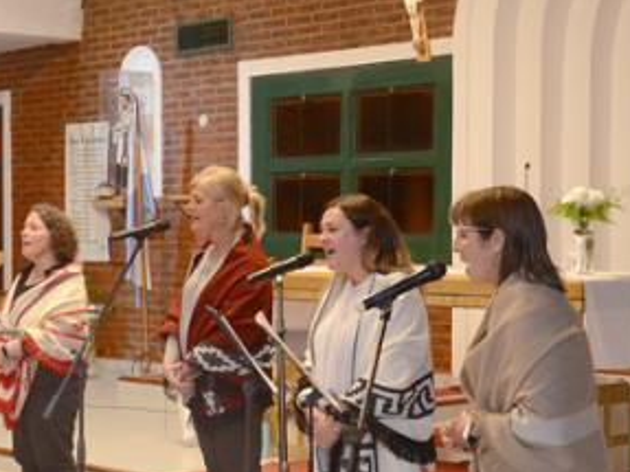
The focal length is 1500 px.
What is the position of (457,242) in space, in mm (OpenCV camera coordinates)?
(377, 19, 4123)

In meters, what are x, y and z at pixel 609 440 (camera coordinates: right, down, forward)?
(1.27, 0.90, 6.82)

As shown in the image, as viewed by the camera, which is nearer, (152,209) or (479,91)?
(479,91)

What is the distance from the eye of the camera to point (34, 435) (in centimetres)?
636

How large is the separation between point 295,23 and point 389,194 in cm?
145

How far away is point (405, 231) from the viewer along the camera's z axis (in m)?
10.5

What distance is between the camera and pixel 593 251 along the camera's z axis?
28.9ft

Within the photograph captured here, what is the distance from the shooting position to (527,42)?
9866mm

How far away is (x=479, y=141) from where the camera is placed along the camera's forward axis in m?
9.89

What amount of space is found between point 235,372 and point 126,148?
726 centimetres

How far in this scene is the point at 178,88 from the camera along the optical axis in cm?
1193

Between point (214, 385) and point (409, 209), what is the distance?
208 inches

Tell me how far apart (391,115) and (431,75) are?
450 mm

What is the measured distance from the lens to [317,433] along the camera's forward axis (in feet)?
14.1

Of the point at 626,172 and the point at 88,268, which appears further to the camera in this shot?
the point at 88,268

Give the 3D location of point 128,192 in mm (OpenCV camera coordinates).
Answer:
(-1496, -357, 12073)

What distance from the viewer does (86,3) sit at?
12631 millimetres

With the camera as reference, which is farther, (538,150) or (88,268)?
(88,268)

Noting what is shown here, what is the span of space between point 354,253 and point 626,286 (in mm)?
3413

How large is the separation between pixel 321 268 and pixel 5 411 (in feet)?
9.49

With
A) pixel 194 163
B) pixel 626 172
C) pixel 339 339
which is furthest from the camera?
pixel 194 163

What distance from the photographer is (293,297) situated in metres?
8.89

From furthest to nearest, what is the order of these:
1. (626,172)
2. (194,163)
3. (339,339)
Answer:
1. (194,163)
2. (626,172)
3. (339,339)
